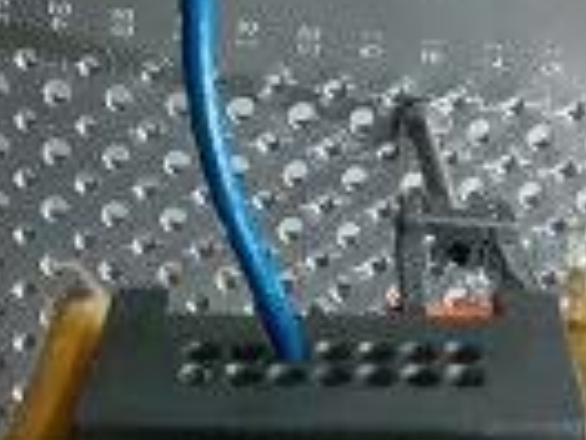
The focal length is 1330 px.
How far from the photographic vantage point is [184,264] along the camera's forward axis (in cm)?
48.2

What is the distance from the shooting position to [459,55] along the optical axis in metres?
0.457

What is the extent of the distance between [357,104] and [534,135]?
63mm

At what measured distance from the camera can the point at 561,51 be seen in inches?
17.93

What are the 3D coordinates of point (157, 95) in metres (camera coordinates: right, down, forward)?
(-0.047, -0.043, 0.466)

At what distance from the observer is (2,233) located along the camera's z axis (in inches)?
18.98

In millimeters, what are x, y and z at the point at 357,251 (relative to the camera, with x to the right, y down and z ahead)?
(23, 11, 480)

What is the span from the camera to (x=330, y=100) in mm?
465

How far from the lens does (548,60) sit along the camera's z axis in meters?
0.457

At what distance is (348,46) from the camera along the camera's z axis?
458 millimetres

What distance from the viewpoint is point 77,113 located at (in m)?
0.468

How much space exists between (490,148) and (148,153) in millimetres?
120

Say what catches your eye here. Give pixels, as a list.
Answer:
- grey connector [326,411]
- blue cable [206,55]
